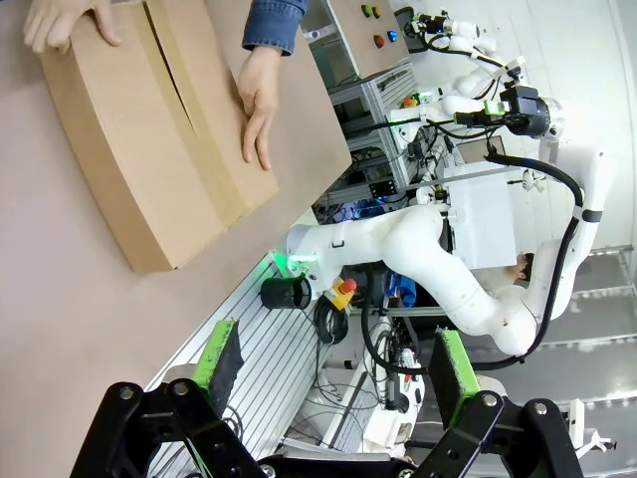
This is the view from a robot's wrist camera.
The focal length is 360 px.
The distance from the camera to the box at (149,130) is 1.3 ft.
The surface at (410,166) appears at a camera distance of 6.3 ft.
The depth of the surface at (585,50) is 7.0 ft.
